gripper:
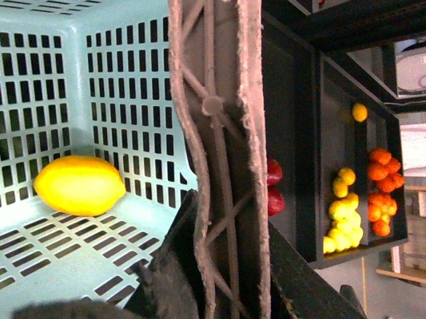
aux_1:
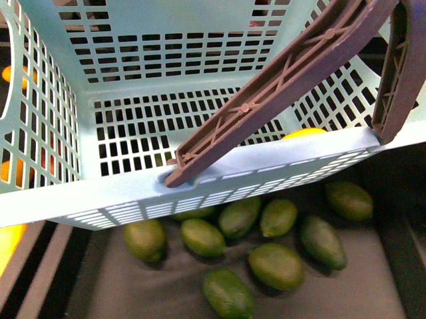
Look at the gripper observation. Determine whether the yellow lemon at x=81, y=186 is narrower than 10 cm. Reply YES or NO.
YES
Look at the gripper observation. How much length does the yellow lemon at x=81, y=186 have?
9.0 cm
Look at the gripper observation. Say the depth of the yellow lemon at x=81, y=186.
30.8 cm
